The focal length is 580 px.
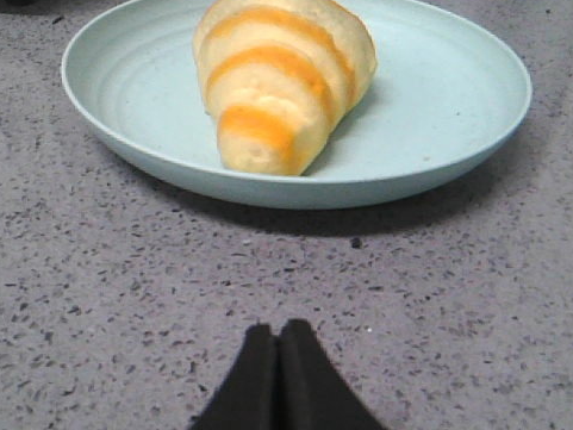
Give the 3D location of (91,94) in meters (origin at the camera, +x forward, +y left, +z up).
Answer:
(0.249, 0.083, 0.051)

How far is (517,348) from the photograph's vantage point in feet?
0.559

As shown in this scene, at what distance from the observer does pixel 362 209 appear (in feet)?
0.715

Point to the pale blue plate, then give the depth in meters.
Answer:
(456, 91), 0.285 meters

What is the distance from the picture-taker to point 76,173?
0.741 feet

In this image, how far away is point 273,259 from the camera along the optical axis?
19.5cm

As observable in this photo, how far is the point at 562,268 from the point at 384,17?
18.8cm

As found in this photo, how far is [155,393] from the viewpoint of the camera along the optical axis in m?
0.153

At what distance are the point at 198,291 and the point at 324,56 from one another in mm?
110

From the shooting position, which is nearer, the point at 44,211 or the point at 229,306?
the point at 229,306

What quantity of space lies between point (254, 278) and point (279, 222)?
0.098 feet

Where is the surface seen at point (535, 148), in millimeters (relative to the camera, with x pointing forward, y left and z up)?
(258, -109, 29)

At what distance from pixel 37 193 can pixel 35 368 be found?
7.9cm

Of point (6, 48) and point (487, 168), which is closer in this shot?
point (487, 168)

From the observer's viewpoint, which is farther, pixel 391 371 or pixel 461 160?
pixel 461 160

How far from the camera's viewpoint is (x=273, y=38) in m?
0.231

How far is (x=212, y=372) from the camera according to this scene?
159 mm

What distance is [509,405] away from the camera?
0.156 m
